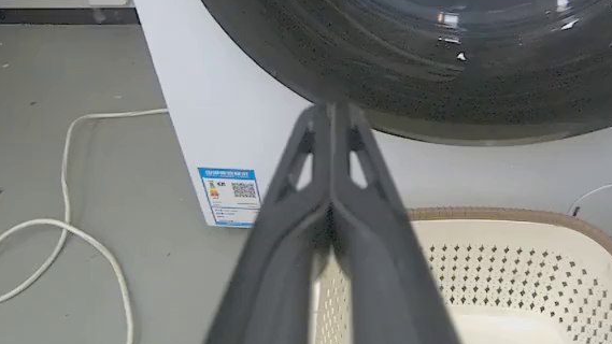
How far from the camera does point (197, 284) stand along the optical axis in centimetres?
70.2

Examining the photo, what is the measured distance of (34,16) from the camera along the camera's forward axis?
121.1 cm

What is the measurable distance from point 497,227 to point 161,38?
39.5 cm

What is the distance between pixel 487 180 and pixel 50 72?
89.8 centimetres

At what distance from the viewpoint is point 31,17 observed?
1.22 meters

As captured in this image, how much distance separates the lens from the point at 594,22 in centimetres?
40.3

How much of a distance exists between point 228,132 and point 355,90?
18.0 centimetres

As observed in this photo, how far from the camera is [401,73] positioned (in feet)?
1.50

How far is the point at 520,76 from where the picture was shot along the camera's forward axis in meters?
0.43

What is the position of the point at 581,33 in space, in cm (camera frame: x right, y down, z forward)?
(23.0, -11.5, 40.8)

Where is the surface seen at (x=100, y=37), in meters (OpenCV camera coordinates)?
(-0.446, -0.297, 1.147)

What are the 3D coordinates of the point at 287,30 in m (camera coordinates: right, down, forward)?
(-0.015, -0.125, 0.454)

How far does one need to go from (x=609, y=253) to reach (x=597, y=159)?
106 mm

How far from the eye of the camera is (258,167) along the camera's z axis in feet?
2.05

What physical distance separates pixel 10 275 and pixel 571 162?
28.87 inches

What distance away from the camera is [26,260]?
0.76 meters

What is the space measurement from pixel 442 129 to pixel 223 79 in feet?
0.75

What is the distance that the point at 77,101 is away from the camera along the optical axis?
1.00m
